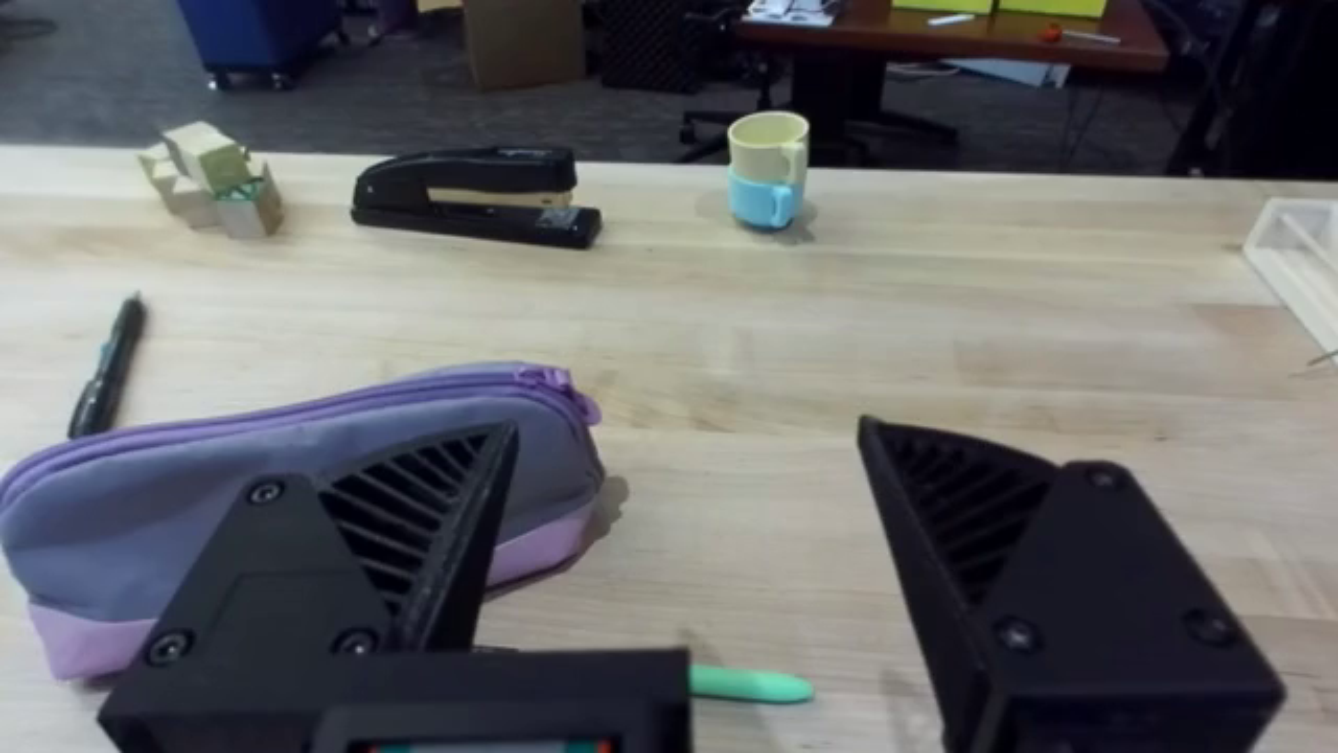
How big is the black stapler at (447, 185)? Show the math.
Real span ≈ 15.6 cm
Opposite edges: (360, 176), (570, 198)
Span in the image = sqrt((570 - 360)^2 + (198 - 176)^2) = 211 px
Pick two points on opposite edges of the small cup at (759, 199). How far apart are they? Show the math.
Real span ≈ 5.2 cm
Opposite edges: (728, 192), (797, 209)
Span in the image = sqrt((797 - 728)^2 + (209 - 192)^2) = 71 px
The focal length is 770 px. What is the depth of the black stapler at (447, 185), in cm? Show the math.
Depth = focal length * real span / span in the image = 770 * 15.6 / 211 = 56.9 cm
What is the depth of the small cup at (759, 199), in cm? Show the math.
Depth = focal length * real span / span in the image = 770 * 5.2 / 71 = 56.4 cm
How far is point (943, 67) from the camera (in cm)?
317.3
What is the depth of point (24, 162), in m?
0.651
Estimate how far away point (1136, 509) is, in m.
0.129
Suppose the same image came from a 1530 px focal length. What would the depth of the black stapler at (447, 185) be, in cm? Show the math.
Depth = focal length * real span / span in the image = 1530 * 15.6 / 211 = 113.1 cm
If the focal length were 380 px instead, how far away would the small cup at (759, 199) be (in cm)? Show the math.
Depth = focal length * real span / span in the image = 380 * 5.2 / 71 = 27.8 cm
